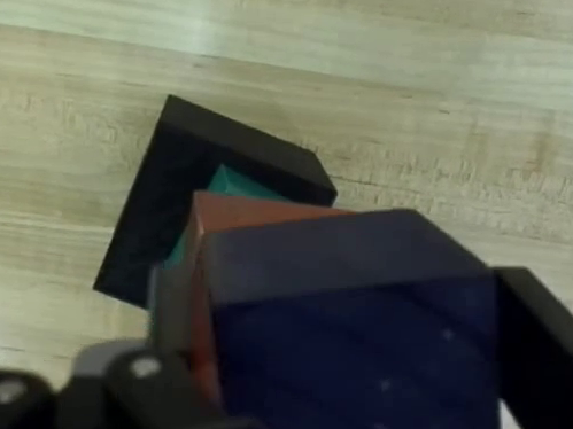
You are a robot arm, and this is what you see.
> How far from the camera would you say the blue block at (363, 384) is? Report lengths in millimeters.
156 mm.
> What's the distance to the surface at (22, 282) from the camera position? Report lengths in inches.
14.3 in.
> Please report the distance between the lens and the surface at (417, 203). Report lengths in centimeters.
36.4 cm.
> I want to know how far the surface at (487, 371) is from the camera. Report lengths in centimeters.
15.6 cm.
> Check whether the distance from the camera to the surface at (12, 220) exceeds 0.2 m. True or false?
True.
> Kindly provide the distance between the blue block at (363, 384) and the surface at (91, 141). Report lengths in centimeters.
22.4 cm.
